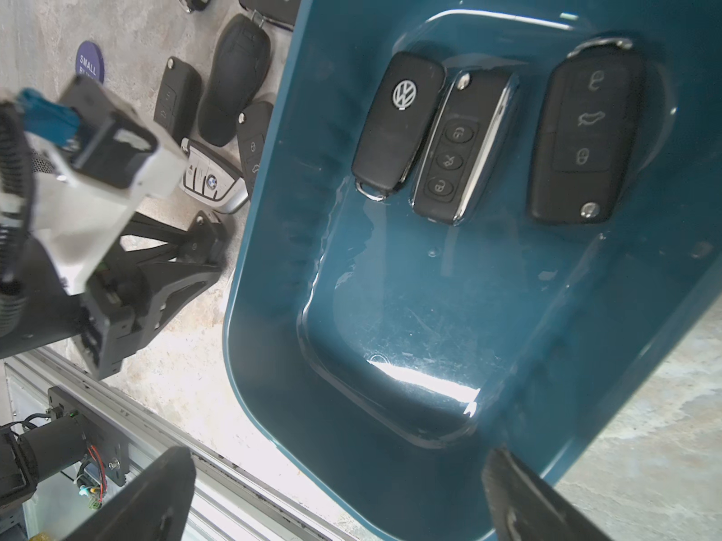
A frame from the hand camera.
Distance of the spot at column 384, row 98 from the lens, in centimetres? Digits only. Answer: 17.0
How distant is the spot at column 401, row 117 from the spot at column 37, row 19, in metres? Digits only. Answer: 0.491
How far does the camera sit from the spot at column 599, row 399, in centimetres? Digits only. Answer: 11.5
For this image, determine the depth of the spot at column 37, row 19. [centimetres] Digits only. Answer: 34.5
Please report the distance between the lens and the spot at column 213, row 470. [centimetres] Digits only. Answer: 29.9
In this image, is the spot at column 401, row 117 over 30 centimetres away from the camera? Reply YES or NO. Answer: NO
